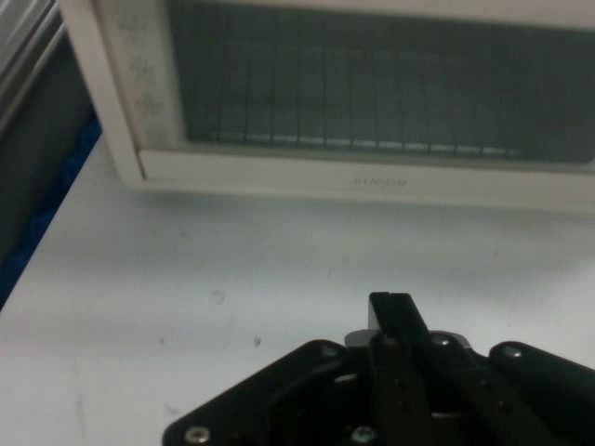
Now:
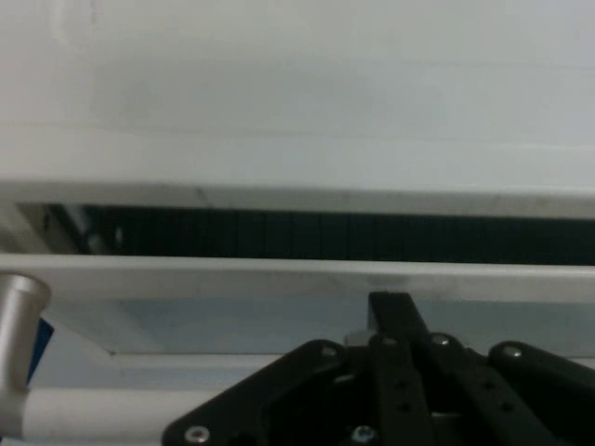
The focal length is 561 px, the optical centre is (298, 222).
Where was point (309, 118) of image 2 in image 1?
out of view
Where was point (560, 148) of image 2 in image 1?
out of view
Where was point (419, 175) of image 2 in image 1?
out of view
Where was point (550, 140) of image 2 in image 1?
out of view
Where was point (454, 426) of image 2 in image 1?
on the gripper
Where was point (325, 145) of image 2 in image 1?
out of view
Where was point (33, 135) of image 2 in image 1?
out of view
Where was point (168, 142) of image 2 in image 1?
out of view
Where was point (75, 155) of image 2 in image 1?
out of view
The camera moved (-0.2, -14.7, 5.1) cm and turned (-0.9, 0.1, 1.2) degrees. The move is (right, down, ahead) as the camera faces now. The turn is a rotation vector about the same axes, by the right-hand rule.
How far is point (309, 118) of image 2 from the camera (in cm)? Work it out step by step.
Match in image 1: out of view, so can't triangulate
Depth ≈ 19.2 cm
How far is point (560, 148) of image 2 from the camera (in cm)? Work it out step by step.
Match in image 1: out of view, so can't triangulate
Depth ≈ 19.3 cm
